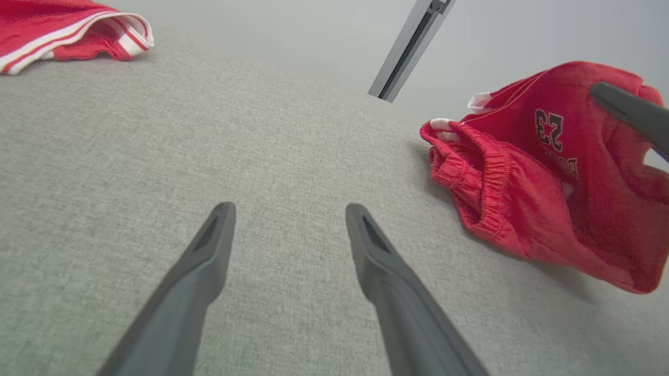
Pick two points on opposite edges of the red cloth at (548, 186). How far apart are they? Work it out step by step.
Real size: about 14.4 cm
Endpoints: (525, 257), (588, 63)
Size in pixels = sqrt((588 - 525)^2 + (257 - 63)^2) = 204 px
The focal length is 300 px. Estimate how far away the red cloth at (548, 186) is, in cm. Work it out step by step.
Depth = focal length * real size / size in pixels = 300 * 14.4 / 204 = 21.2 cm
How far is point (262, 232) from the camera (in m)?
0.17
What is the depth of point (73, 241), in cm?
13.7
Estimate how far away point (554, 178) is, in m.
0.22
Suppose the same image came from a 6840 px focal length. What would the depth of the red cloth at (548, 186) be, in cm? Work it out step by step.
Depth = focal length * real size / size in pixels = 6840 * 14.4 / 204 = 482.8 cm
